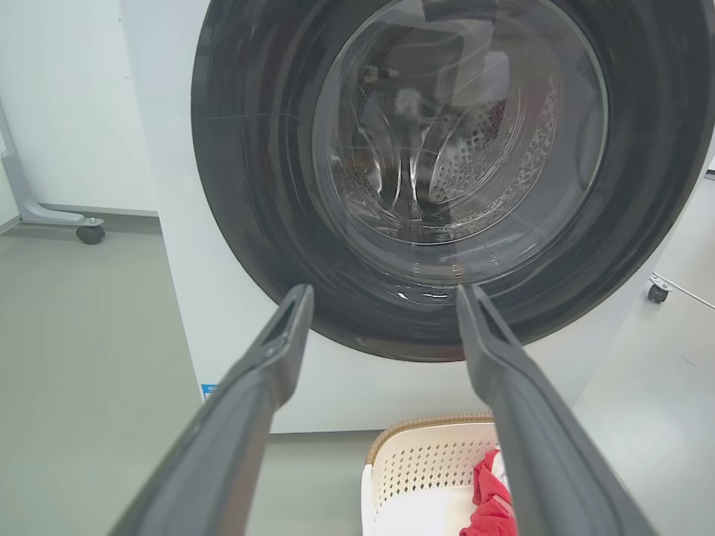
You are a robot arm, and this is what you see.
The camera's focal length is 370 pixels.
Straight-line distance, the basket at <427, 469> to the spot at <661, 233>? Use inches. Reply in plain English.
A string stretched from the basket at <427, 469> to the spot at <661, 233> would measure 17.0 inches.
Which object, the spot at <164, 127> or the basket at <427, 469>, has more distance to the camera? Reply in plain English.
Of the spot at <164, 127> and the basket at <427, 469>, the camera is farther from the basket at <427, 469>.
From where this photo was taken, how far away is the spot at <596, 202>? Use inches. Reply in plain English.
Measured from the camera, the spot at <596, 202> is 15.1 inches away.
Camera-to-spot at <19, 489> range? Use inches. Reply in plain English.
From the lens, the spot at <19, 489> is about 18.1 inches away.
